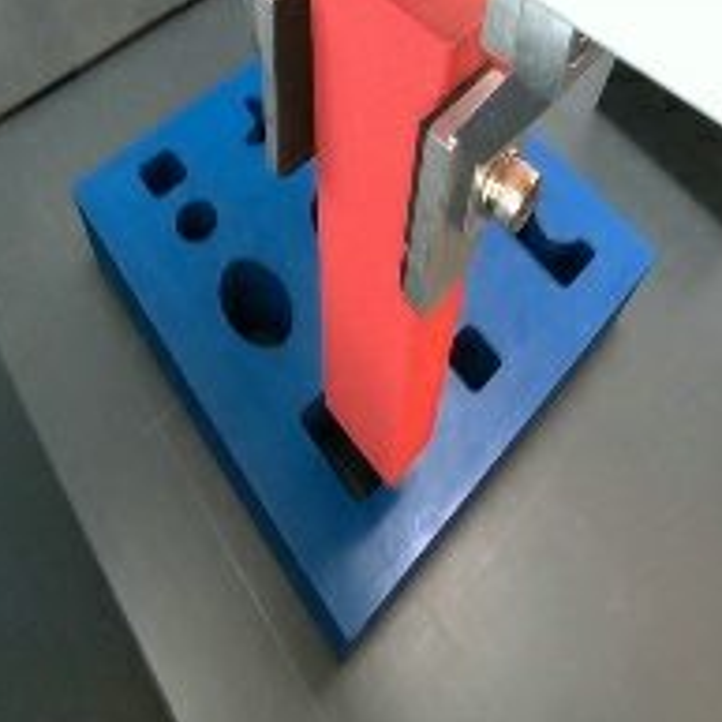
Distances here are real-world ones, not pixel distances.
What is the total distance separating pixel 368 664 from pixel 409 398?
0.13 metres

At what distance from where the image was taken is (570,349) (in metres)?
0.30

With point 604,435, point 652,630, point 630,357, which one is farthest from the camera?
point 630,357

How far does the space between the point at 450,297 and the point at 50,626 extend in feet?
0.58

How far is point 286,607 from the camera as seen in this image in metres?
0.28

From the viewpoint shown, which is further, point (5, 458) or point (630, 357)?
point (630, 357)

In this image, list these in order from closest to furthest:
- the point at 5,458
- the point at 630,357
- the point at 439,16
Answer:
the point at 439,16 → the point at 5,458 → the point at 630,357

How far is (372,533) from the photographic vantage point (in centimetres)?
25.3

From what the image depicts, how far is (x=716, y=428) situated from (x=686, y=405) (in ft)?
0.06

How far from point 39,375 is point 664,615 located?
0.34 m

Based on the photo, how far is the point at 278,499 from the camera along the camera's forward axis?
10.00 inches

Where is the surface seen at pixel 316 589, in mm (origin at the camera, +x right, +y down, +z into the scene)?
(-19, 70, 243)

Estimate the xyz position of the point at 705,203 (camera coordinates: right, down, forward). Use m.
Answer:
(0.237, -0.082, 0.413)

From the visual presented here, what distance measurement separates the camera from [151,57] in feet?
1.37

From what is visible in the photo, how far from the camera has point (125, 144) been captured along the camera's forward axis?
0.39 metres

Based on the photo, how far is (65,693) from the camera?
0.21 m

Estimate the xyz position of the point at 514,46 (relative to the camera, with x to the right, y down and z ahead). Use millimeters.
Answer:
(25, -39, 96)

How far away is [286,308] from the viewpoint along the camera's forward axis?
1.008ft

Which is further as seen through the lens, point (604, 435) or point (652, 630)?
point (604, 435)

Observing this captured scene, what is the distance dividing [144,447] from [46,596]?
0.286 ft

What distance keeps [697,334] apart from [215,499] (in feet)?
0.98

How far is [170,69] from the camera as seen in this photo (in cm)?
41.6
